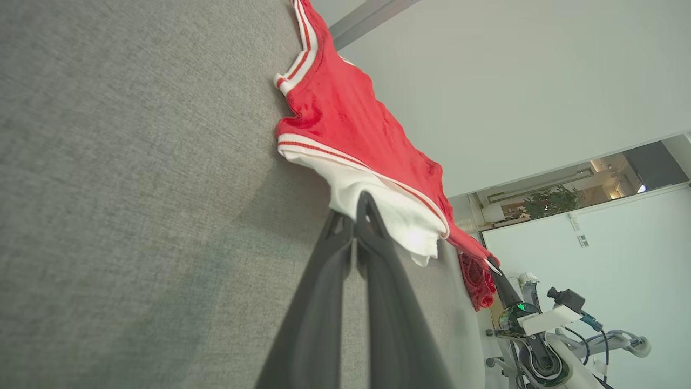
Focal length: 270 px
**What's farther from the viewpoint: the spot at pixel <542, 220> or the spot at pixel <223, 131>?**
The spot at pixel <542, 220>, I'd say.

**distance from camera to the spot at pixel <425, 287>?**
Roughly 0.353 meters from the viewpoint.

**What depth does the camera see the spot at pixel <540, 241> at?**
I'd estimate 3.196 meters.

